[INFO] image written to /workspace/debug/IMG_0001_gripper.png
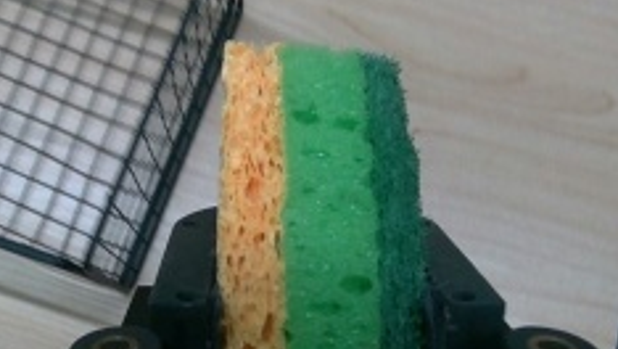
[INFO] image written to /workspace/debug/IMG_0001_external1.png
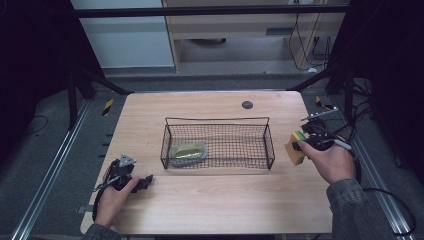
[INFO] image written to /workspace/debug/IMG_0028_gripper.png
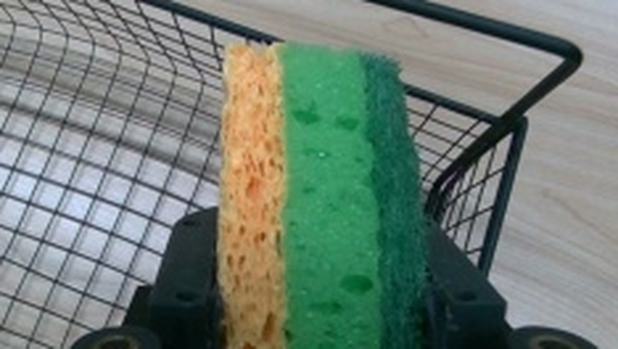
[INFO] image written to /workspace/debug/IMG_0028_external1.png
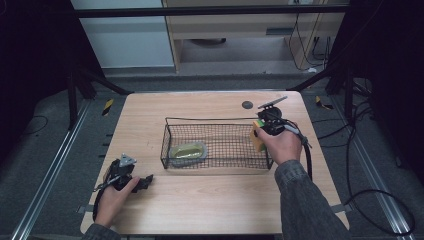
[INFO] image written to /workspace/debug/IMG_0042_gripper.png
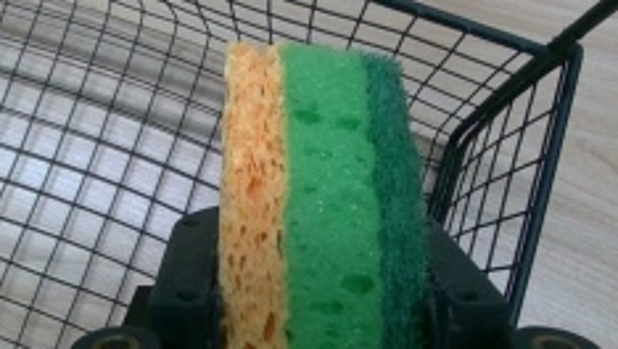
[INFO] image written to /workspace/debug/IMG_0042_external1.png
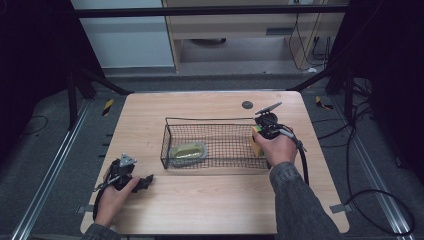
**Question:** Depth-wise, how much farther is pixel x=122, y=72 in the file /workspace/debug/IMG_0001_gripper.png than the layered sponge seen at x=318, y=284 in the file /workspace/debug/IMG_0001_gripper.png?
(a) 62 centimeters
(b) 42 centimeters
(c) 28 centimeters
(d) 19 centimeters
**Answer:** (d)

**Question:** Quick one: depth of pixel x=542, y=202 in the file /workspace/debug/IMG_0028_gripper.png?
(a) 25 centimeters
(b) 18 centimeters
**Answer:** (a)

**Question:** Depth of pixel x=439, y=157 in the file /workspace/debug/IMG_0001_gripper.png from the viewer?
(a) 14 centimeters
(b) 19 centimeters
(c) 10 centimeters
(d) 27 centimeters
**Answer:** (d)

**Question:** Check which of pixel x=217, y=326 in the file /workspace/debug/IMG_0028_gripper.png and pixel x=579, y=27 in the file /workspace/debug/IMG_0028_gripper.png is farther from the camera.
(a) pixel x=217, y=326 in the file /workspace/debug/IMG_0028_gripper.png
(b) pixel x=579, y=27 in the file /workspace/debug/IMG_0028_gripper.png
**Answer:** (b)

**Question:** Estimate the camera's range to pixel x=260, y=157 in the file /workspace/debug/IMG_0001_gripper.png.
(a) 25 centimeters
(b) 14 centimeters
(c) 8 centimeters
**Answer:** (c)

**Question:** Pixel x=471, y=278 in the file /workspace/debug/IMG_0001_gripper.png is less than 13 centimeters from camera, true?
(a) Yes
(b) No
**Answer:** (a)

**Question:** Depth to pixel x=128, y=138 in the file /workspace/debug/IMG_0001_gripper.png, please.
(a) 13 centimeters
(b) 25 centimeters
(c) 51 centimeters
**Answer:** (b)

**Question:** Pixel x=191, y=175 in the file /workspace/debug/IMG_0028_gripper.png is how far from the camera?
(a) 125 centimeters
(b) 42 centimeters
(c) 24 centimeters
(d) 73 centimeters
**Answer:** (c)

